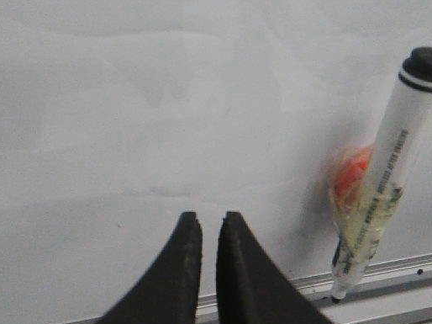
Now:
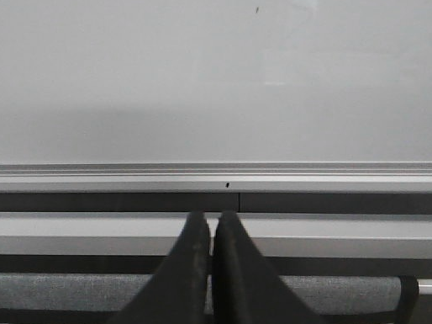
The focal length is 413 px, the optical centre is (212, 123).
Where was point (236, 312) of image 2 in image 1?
on the gripper
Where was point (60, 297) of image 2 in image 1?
out of view
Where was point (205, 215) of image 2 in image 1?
on the gripper
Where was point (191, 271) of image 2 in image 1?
on the gripper
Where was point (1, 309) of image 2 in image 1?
out of view
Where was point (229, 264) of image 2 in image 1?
on the gripper
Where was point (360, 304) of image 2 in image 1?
out of view
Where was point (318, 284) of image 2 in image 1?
out of view
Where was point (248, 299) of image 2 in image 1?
on the gripper
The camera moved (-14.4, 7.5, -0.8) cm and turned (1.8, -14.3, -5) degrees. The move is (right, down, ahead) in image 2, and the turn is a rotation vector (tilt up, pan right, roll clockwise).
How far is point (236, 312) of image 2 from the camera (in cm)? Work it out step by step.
Match in image 1: it moves with the camera, so can't triangulate
Estimated depth ≈ 6.9 cm
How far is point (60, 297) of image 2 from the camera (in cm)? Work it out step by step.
Match in image 1: out of view, so can't triangulate
Estimated depth ≈ 29.8 cm
